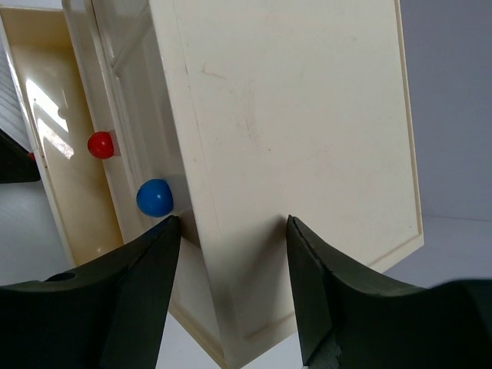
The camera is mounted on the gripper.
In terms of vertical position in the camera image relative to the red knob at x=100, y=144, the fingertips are further down.
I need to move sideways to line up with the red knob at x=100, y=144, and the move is 93 mm to the left.
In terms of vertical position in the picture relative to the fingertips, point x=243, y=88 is further up.
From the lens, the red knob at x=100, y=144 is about 202 mm away.
